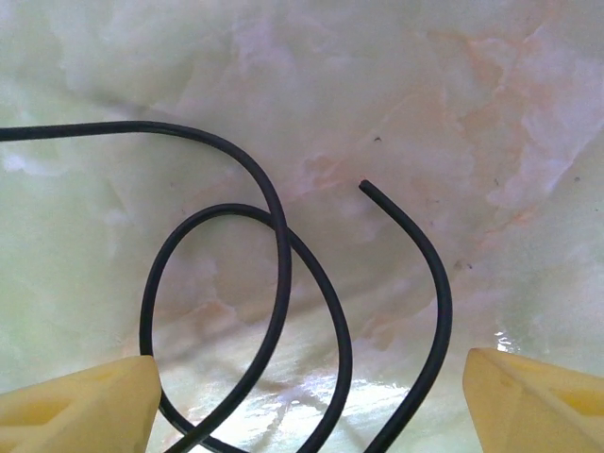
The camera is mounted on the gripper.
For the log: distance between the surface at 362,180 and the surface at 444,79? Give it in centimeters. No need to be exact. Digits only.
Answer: 3
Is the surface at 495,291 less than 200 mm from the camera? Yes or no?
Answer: yes
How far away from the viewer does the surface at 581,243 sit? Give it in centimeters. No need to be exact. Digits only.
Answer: 10
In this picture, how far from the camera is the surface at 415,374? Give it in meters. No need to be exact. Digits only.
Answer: 0.11
